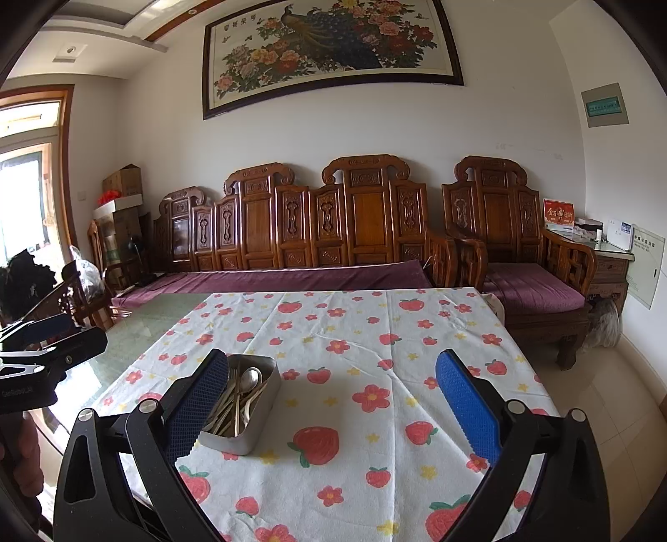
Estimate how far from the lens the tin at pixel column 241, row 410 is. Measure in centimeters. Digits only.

40.5

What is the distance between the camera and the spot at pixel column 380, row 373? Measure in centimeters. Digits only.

49.6

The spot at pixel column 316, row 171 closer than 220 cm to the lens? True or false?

True

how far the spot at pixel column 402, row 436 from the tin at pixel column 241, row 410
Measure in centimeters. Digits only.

28.2

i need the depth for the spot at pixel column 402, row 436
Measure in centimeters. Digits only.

34.6

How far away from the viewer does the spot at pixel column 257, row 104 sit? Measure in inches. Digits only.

54.7

